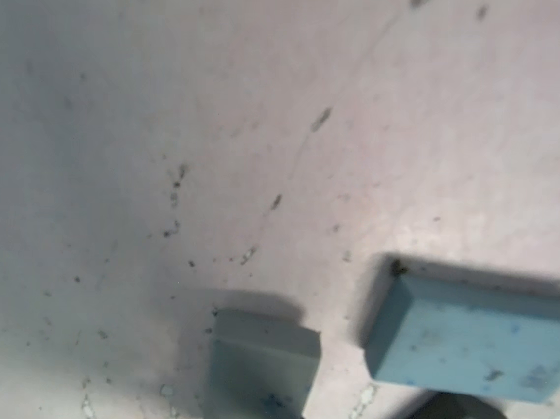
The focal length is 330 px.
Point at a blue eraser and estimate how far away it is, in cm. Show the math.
Position in the image: (457, 338)
Endpoints: (474, 395), (491, 289)
Size in pixels = √((491 − 474)² + (395 − 289)²) = 107 px
Physical size ≈ 2.6 cm
Distance = focal length × physical size / size in pixels = 330 × 2.6 / 107 = 8.0 cm
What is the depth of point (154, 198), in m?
0.066
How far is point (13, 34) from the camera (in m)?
0.053
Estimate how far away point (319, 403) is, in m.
0.095
